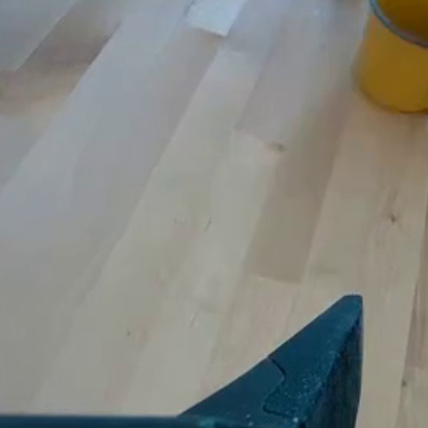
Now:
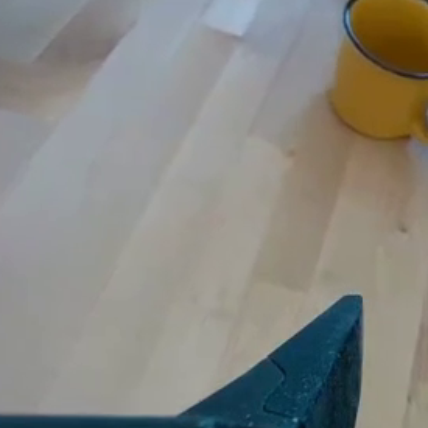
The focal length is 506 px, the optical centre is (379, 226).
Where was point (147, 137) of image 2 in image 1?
[134, 137]
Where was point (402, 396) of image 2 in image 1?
[396, 382]
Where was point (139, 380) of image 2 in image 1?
[133, 375]
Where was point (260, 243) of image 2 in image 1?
[250, 237]
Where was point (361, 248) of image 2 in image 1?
[352, 238]
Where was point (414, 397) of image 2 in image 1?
[409, 383]
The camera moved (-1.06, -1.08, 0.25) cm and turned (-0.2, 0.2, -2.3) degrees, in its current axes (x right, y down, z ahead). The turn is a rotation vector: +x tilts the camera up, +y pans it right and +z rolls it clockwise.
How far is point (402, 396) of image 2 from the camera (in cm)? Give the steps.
Match in image 1: (396, 382)
Lens distortion: small
Without the rotation = (396, 382) rotated by (0.2, -0.2, 2.3) degrees = (388, 381)
Disparity in y = 381 - 396 = -15 px
Pixels from centre = 381 - 226 = 155 px
Depth = (focal length * move down - pixels from centre * move ahead) / disparity = (506 * (-1.08) - 155 * 0.25) / (-15) = (-546.48 - 38.75) / (-15) = -585.23 / (-15) = 39.0 cm
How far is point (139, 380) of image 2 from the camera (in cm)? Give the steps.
Match in image 1: (133, 375)
Lens distortion: small
Without the rotation = (133, 375) rotated by (0.2, -0.2, 2.3) degrees = (125, 363)
Disparity in y = 363 - 380 = -17 px
Pixels from centre = 363 - 226 = 137 px
Depth = (focal length * move down - pixels from centre * move ahead) / disparity = (506 * (-1.08) - 137 * 0.25) / (-17) = (-546.48 - 34.25) / (-17) = -580.73 / (-17) = 34.2 cm
